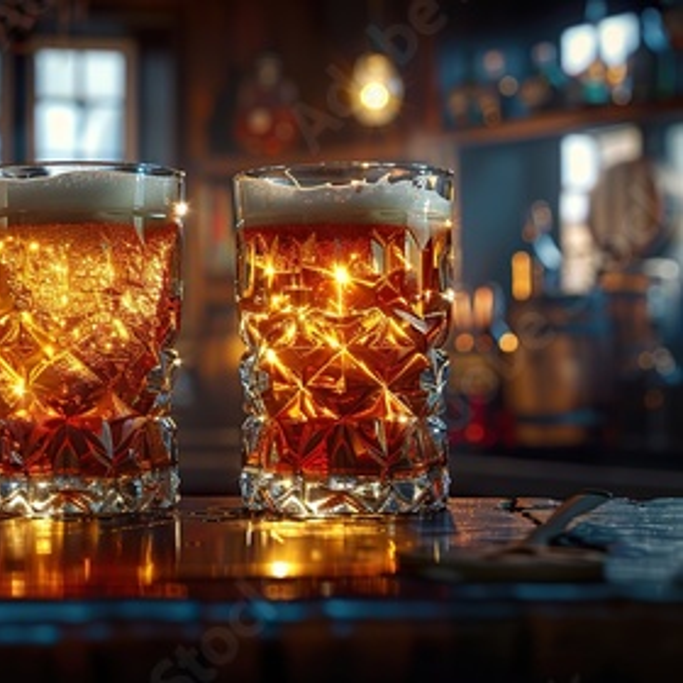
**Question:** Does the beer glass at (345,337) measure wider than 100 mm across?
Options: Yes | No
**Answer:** No

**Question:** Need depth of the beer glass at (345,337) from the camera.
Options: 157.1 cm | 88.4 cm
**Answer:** 88.4 cm

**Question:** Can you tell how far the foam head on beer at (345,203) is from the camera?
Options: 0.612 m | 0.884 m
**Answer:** 0.884 m

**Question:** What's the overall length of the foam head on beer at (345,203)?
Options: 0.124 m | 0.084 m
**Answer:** 0.084 m

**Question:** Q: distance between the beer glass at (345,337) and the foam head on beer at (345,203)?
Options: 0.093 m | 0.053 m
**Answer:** 0.053 m

